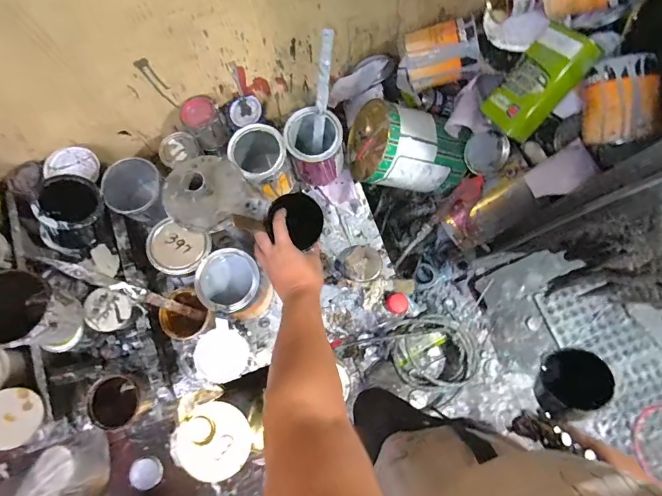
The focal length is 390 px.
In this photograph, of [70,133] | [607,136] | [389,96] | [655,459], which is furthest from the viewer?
[655,459]

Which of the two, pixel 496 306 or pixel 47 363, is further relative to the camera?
pixel 496 306

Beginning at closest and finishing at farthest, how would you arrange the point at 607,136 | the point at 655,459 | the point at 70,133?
1. the point at 607,136
2. the point at 70,133
3. the point at 655,459

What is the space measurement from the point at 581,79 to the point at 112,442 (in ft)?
5.150

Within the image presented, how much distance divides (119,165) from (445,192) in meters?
0.654

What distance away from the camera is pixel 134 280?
0.726m

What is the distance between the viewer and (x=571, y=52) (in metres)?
0.630

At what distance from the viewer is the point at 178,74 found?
68.3 centimetres

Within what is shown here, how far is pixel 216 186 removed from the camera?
0.532 metres

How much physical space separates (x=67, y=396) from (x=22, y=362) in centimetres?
9.9

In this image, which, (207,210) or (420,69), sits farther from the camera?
(420,69)

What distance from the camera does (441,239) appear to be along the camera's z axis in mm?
1031

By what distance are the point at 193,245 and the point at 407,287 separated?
423mm

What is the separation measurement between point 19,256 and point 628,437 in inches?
70.24

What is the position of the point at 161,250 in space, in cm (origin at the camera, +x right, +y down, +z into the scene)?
(-29.0, 0.4, 66.0)

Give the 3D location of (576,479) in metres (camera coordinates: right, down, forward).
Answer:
(0.196, 0.185, 0.310)

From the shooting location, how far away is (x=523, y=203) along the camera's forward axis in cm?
79.5

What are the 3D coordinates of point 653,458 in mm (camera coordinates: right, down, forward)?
(1068, 697, 1283)

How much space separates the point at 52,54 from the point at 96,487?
123.4cm

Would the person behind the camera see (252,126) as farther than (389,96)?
No

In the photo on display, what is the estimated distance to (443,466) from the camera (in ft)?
1.535

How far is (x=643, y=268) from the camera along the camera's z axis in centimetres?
55.0

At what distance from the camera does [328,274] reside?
2.577 feet
